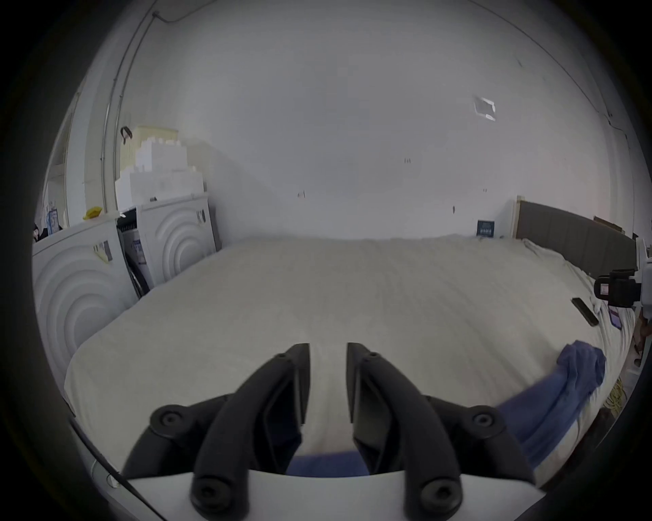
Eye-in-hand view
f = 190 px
**closer one? the spot at pixel (271, 238) / the spot at pixel (163, 195)**
the spot at pixel (163, 195)

**is the spot at pixel (402, 217) further away than 0.8m from cam**
yes

**Which one is farther, camera-wise: the spot at pixel (255, 206) or the spot at pixel (206, 365)?**
the spot at pixel (255, 206)

**the depth at the spot at pixel (424, 326) in metres?**
0.371m

